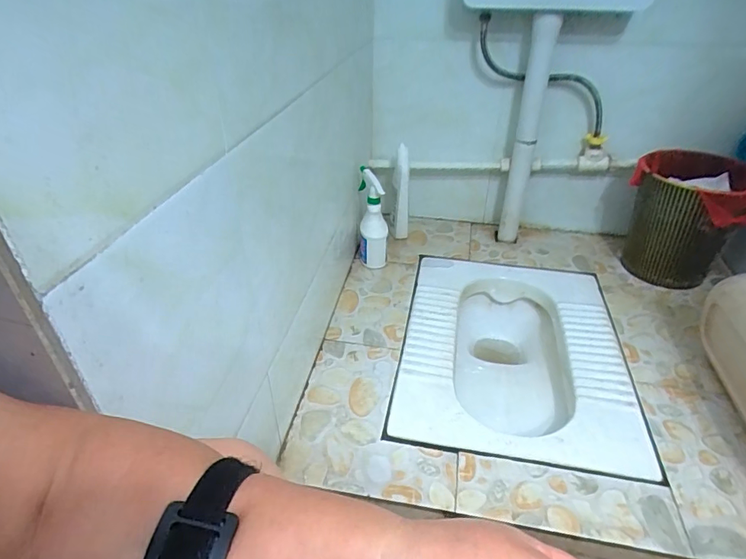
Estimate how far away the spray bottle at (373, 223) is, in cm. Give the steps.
Endpoints: (368, 167), (369, 268)
Real size ≈ 24.0 cm
Apparent size = √((369 − 368)² + (268 − 167)²) = 101 px
Focal length ≈ 450 px
Depth = focal length × real size / apparent size = 450 × 24.0 / 101 = 106.9 cm
